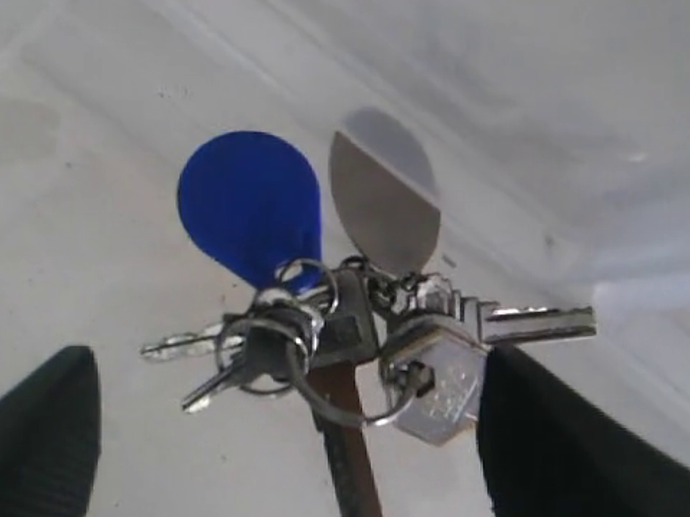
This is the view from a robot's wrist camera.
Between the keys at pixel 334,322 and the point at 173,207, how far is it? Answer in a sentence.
The 3D distance between the point at 173,207 and the keys at pixel 334,322 comes to 10.5 cm.
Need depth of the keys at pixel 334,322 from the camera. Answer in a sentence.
Seen from the camera, the keys at pixel 334,322 lies at a depth of 15.8 cm.
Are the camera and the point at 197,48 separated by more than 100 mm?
yes
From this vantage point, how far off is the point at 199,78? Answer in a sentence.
The point at 199,78 appears at a camera distance of 24.6 cm.
